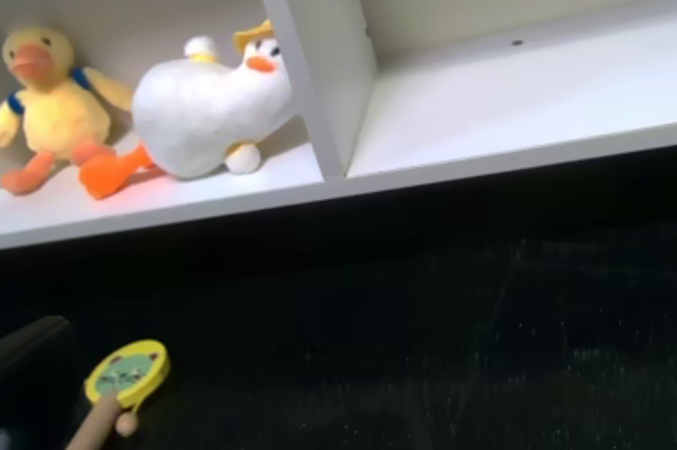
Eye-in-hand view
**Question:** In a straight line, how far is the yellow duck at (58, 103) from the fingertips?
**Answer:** 427mm

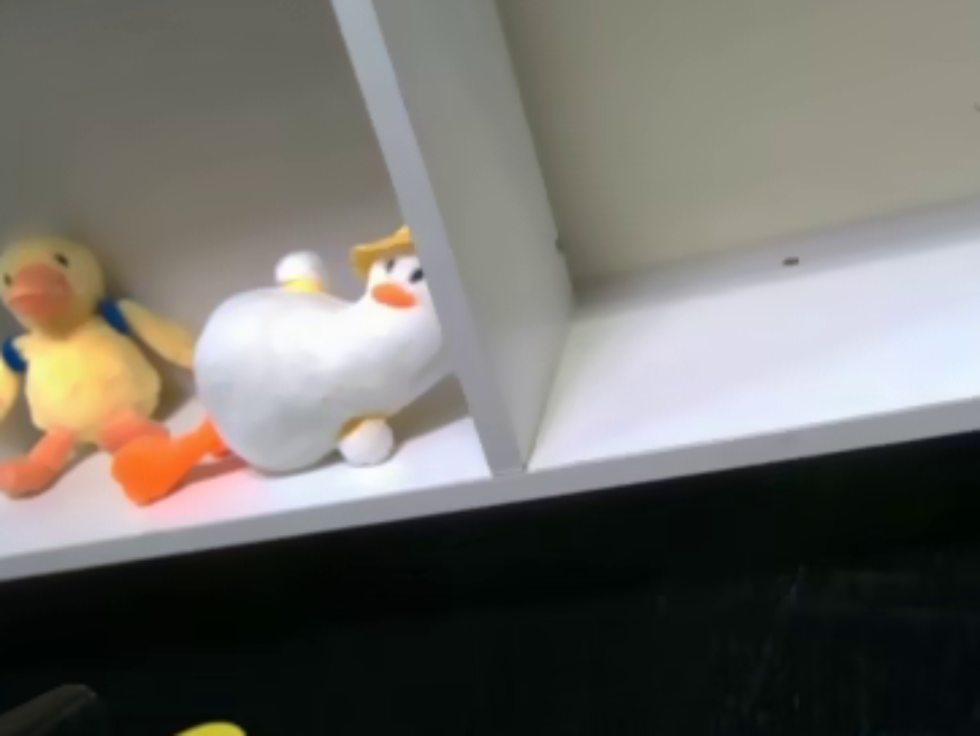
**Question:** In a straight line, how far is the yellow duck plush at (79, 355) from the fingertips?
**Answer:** 427mm

